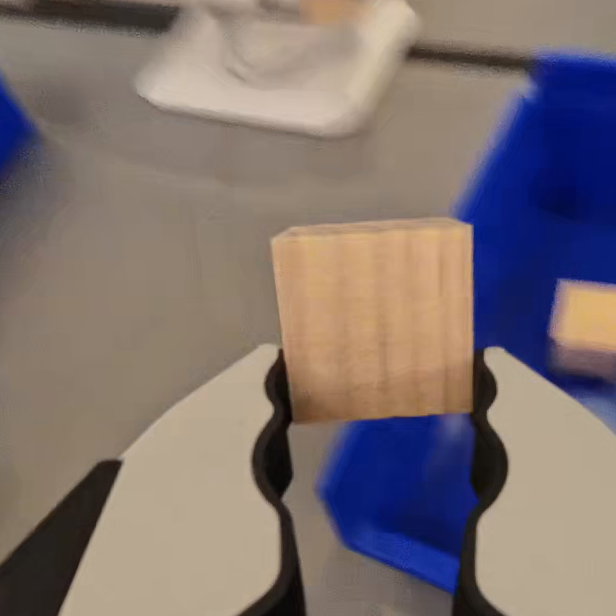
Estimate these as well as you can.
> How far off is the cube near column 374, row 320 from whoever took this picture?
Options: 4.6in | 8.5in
4.6in
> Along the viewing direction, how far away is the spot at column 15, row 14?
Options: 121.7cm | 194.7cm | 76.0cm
76.0cm
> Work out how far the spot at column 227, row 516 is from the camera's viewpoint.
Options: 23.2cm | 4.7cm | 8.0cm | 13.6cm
8.0cm
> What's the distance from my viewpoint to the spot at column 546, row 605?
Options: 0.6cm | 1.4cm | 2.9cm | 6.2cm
6.2cm
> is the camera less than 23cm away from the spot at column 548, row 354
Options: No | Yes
No
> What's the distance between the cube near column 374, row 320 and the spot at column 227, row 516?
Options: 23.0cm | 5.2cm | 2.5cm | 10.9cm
5.2cm
